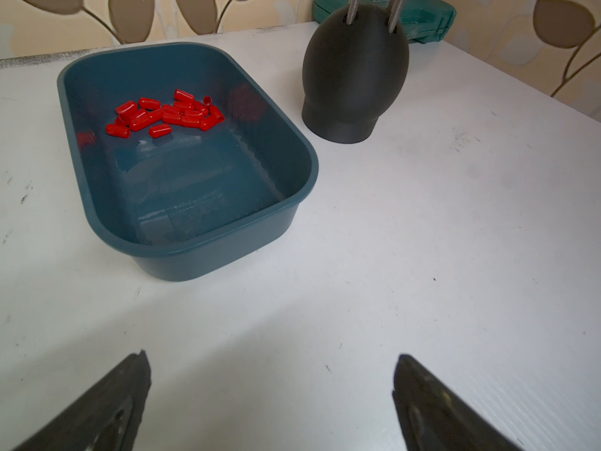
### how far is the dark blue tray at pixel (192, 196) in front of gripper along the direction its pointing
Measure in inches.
Roughly 6.7 inches.

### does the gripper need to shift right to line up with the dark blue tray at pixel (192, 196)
No

